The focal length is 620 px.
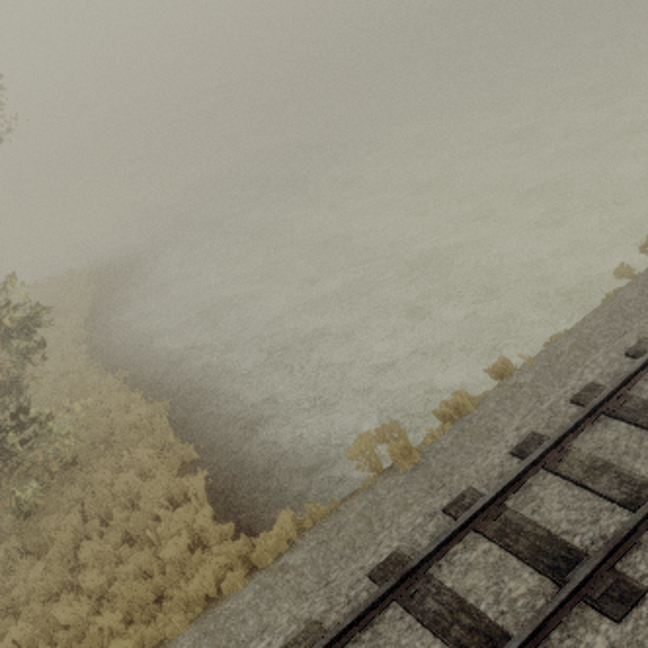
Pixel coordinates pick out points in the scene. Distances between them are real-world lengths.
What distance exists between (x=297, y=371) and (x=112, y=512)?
533 centimetres

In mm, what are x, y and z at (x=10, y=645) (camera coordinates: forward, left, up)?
(9619, 4927, -4995)

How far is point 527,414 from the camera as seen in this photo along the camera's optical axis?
1038cm

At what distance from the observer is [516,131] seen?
93.2ft

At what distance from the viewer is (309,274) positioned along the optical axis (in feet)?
68.5

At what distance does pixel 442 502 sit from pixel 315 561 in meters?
1.98

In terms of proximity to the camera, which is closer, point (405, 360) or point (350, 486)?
point (350, 486)

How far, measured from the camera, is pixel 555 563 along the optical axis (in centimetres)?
783

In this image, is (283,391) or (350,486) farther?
(283,391)

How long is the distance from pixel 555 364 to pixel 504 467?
2793 millimetres

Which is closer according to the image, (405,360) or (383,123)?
(405,360)

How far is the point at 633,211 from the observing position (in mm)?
18042

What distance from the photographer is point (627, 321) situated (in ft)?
38.9

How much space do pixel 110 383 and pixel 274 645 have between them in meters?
11.0

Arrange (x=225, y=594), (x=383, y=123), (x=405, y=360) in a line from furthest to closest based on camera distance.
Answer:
1. (x=383, y=123)
2. (x=405, y=360)
3. (x=225, y=594)

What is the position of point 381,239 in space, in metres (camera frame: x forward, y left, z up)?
(21.77, -1.88, 2.99)

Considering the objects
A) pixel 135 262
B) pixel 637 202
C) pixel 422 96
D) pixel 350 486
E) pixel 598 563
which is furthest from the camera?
pixel 422 96

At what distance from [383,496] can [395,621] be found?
2245 mm

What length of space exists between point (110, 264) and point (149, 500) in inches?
806

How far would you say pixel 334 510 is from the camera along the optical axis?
33.7ft

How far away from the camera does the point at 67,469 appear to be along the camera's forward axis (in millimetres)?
12869
